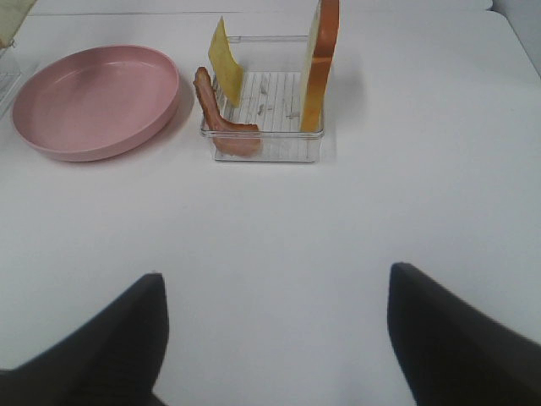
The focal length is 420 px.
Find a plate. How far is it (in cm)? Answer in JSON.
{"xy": [93, 101], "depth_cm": 55.4}
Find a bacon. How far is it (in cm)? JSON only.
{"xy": [215, 115], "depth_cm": 46.2}
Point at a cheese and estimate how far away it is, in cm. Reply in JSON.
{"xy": [224, 58], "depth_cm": 52.2}
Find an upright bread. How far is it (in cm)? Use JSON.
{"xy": [321, 63], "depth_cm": 42.2}
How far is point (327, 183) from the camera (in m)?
0.452
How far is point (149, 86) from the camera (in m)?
0.568
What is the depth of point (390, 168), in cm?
46.1
